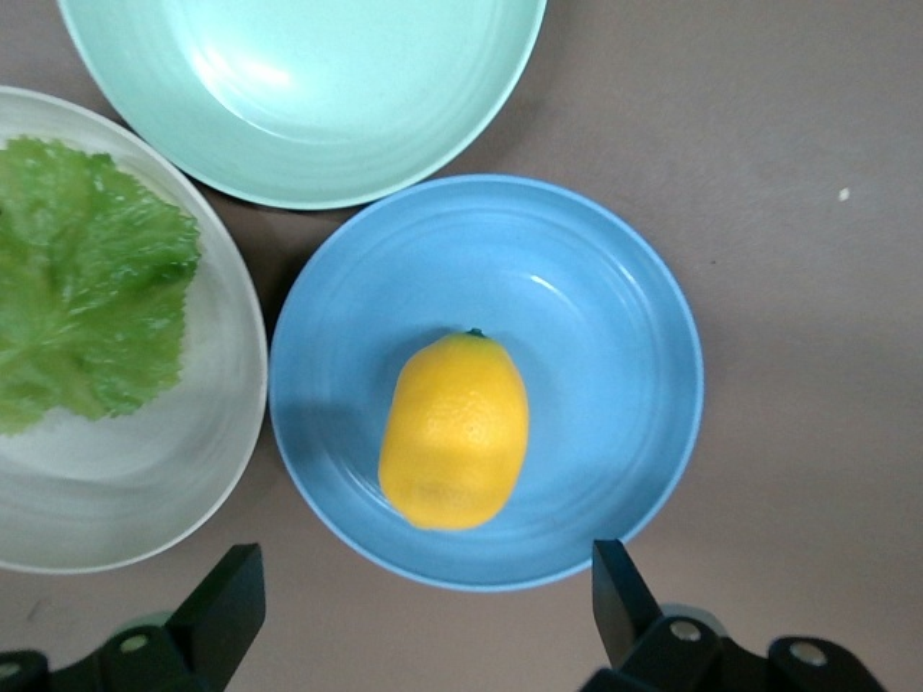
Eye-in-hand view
(1) Which way is the lemon at (455, 431) from the hand, and how far along each of the hand's axes? I need it in centimetres. No need to be exact. Don't use digits.
Solution: Right: one centimetre, up: two centimetres, forward: five centimetres.
